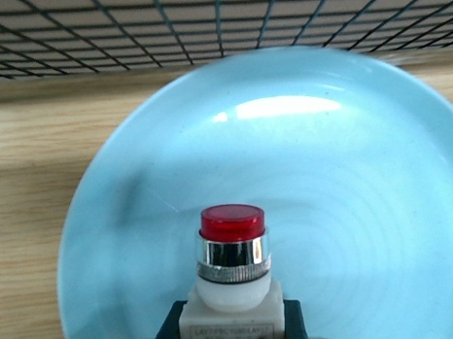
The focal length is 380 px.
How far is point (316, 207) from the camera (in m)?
0.19
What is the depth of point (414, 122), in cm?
18.6
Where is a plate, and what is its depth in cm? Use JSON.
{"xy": [379, 189], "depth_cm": 19.1}
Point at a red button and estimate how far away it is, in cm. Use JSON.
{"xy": [226, 223], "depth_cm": 13.7}
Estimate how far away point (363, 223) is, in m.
0.19
